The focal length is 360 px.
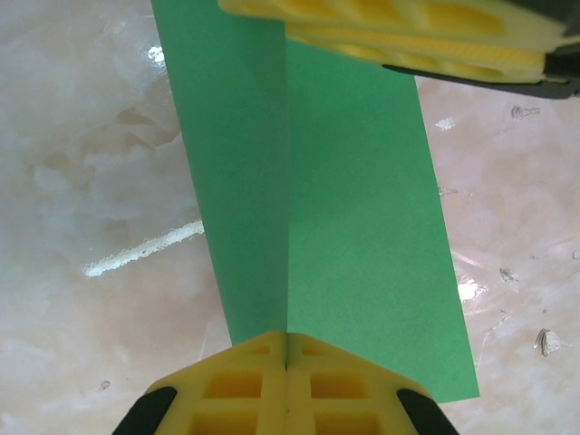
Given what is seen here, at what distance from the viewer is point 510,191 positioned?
0.169m

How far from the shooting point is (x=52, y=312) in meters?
0.157

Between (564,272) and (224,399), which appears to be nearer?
(224,399)

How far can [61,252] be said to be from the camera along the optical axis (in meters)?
0.154

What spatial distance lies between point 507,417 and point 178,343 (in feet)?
0.556

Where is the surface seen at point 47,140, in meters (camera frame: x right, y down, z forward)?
(-0.100, -0.034, 0.149)

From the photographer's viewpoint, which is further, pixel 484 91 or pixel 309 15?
pixel 484 91

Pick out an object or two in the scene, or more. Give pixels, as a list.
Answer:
- sheet (353, 208)

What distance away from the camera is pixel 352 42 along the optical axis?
70 mm

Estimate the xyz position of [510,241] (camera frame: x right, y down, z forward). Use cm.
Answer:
(10.9, 1.0, 17.1)

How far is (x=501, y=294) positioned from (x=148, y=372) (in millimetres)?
173

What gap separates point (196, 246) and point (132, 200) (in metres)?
0.034

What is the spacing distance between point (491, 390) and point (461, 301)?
50mm

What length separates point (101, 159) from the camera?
152mm

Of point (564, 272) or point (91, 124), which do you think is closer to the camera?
point (91, 124)

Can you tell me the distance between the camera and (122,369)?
0.162 metres

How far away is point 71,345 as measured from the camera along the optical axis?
159 millimetres

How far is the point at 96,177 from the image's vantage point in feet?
0.500
